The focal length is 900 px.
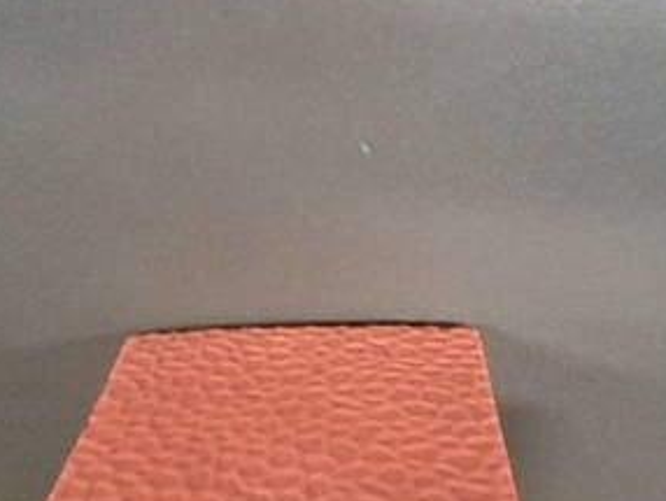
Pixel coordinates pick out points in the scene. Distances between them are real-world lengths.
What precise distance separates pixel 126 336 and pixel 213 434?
40mm

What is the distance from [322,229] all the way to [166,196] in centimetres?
2.6

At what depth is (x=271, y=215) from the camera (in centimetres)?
15.1

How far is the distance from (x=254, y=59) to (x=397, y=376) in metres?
0.054

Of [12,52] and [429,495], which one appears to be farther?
[12,52]

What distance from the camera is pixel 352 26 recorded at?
0.141 m

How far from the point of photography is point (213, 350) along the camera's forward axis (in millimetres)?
147

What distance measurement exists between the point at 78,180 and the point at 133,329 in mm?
28

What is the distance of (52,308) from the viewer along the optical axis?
0.157m

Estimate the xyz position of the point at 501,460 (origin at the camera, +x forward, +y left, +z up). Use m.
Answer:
(0.119, -0.022, -0.027)

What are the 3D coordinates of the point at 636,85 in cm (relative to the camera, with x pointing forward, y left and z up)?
(14.4, -5.0, 2.7)

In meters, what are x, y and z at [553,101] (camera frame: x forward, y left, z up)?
(0.145, -0.036, 0.024)

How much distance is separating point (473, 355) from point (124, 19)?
77 millimetres

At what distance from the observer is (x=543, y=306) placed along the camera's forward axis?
0.516ft

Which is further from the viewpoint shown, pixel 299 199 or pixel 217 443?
pixel 299 199

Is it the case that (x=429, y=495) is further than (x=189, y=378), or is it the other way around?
(x=189, y=378)

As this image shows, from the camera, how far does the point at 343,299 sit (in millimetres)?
157

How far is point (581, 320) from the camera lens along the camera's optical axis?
158 millimetres

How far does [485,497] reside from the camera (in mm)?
112

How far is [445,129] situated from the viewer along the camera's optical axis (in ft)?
0.480

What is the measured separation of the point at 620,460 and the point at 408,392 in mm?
56
